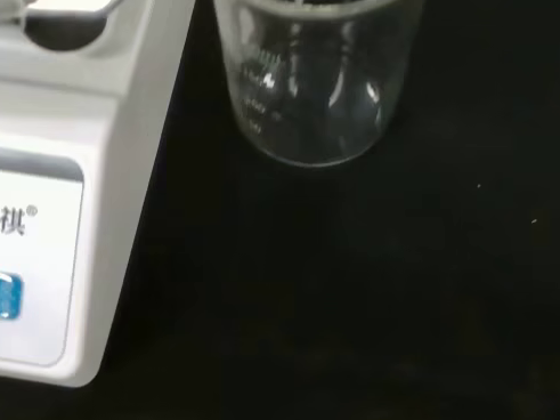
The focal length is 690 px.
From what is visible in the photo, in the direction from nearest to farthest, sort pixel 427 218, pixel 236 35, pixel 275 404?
pixel 236 35, pixel 275 404, pixel 427 218

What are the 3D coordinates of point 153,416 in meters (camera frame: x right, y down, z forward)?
(-0.041, 0.067, 0.231)

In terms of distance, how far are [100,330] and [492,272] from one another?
13.5 centimetres

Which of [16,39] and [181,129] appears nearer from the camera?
[16,39]

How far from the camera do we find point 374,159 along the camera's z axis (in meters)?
0.265

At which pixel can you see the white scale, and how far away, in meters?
[21,180], 0.208 meters

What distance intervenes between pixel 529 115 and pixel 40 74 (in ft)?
0.590

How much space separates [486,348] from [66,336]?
5.38 inches

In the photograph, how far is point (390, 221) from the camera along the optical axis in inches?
10.04

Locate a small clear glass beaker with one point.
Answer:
(317, 43)

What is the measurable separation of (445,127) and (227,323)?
0.369 ft

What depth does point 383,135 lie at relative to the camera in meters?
0.268

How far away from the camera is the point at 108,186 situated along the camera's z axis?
213 millimetres

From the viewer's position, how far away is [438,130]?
10.59 inches

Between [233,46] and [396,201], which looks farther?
[396,201]

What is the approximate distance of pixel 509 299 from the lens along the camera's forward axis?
0.802 ft

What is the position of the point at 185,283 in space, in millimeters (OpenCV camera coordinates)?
(-33, 26, 247)

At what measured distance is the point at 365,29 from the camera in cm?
18.8

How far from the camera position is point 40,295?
0.692 ft
